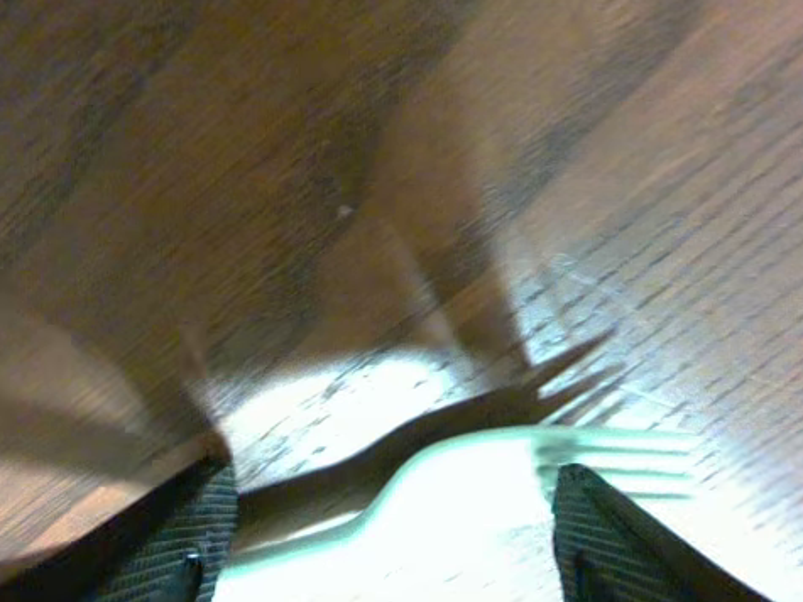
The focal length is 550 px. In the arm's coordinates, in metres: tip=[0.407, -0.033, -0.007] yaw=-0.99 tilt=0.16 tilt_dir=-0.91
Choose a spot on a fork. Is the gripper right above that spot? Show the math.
Fork: at (480, 492)
Spot straight below the gripper: (383, 476)
Offset right in the picture ≈ 0.019 m
Offset up in the picture ≈ -0.007 m
Picture right, in the arm's axes = (cos(yaw), sin(yaw)) = (cos(-0.99), sin(-0.99)) = (0.549, -0.836)
Picture up, in the arm's axes = (-sin(yaw), cos(yaw)) = (0.836, 0.549)
Move = offset right × picture right + offset up × picture up = 0.019 × (0.549, -0.836) + (-0.007) × (0.836, 0.549) = (0.005, -0.020) m
New position = tip + move = (0.407, -0.033) + (0.005, -0.020) = (0.412, -0.053) m
Length of the move = √(0.005² + (-0.020)²) = 0.021 m
Lined up (within 0.02 m)? 0.021 ≥ 0.02, so no
